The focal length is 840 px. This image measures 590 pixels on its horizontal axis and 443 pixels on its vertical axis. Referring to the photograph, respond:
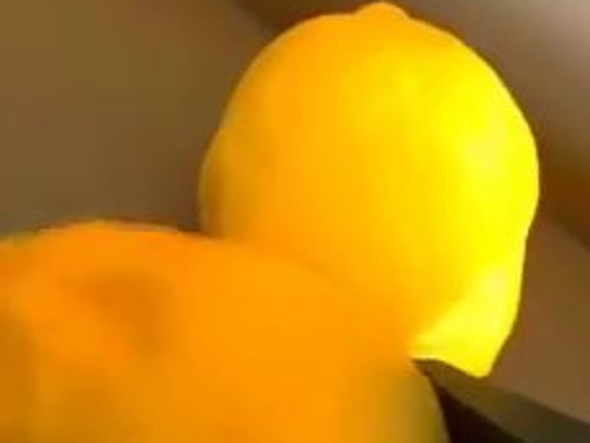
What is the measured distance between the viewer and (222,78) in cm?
16.9

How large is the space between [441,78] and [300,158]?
0.02 meters

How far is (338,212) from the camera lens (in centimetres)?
12.8

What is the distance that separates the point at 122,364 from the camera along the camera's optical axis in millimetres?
89

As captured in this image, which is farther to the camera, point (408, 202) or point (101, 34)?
point (101, 34)

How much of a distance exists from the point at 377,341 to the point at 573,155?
8.3 cm

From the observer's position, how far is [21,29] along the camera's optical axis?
16.4 centimetres

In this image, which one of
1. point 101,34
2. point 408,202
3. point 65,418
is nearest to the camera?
point 65,418

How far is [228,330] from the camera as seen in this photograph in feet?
0.31

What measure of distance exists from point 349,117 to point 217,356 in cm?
5.1

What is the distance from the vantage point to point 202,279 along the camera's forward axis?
0.325ft

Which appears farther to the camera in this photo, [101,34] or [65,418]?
[101,34]

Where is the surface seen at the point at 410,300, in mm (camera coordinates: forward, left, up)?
(127, -16, -11)

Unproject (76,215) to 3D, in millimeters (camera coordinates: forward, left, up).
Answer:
(150, 40, 1)

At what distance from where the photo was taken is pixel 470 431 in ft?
0.32

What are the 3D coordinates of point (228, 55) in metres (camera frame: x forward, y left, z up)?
(0.171, 0.014, 0.033)

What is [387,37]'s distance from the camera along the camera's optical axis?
0.14m

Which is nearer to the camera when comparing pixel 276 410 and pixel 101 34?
pixel 276 410

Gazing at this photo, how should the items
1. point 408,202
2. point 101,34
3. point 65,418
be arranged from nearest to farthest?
point 65,418, point 408,202, point 101,34

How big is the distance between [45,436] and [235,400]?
21 millimetres

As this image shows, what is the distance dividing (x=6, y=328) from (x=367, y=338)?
1.67 inches

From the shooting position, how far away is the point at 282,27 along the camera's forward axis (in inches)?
6.90
